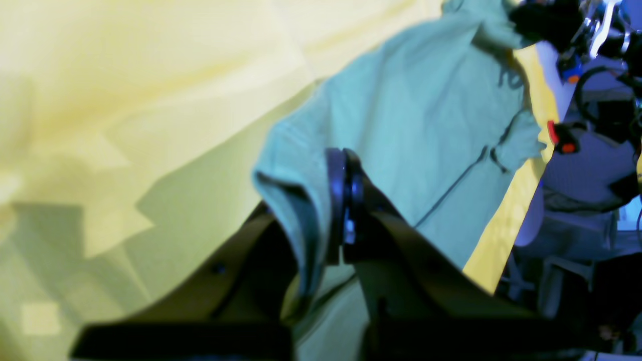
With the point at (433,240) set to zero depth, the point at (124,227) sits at -16 cm.
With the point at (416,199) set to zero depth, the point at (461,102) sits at 7 cm.
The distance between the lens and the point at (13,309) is 11 cm.
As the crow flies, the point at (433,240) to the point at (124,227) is 27 cm.
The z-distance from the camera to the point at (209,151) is 16 cm.
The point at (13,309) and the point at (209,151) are 11 cm apart.
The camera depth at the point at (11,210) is 11 cm.
